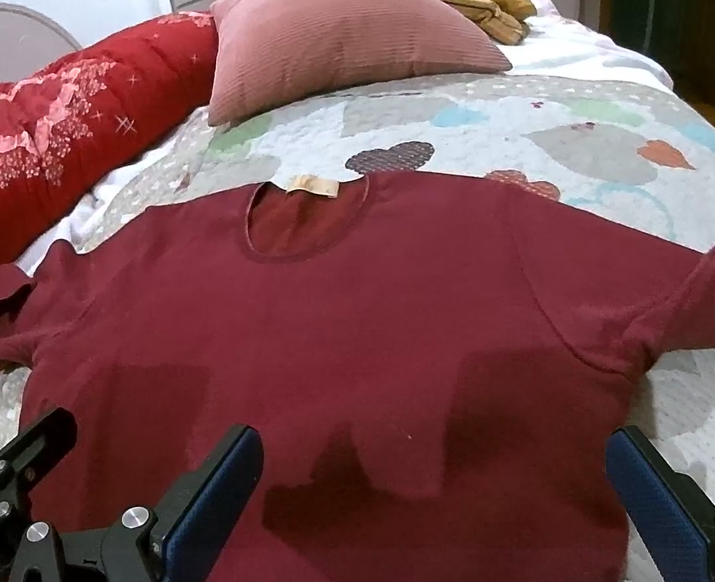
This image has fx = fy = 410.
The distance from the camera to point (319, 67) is 0.453 metres.
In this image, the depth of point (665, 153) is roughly 0.293 metres.
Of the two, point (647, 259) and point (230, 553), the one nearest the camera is point (230, 553).
